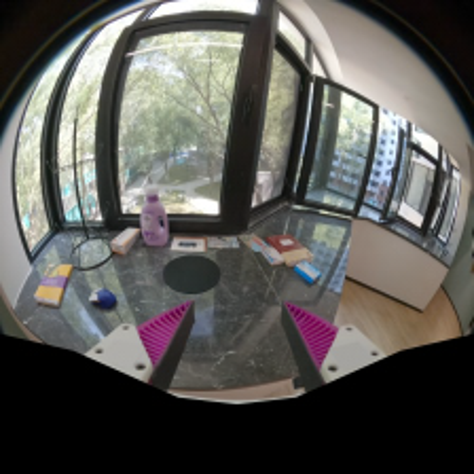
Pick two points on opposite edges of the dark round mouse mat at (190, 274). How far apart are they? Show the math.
Real span: about 21.2 cm
Opposite edges: (163, 274), (219, 274)
Span in pixels = 219 - 163 = 56 px
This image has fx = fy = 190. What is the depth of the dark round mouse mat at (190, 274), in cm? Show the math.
Depth = focal length * real span / span in pixels = 190 * 21.2 / 56 = 71.9 cm
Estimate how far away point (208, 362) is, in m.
0.39
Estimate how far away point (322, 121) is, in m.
1.10
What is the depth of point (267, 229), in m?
1.07
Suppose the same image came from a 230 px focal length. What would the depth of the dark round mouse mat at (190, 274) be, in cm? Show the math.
Depth = focal length * real span / span in pixels = 230 * 21.2 / 56 = 87.1 cm
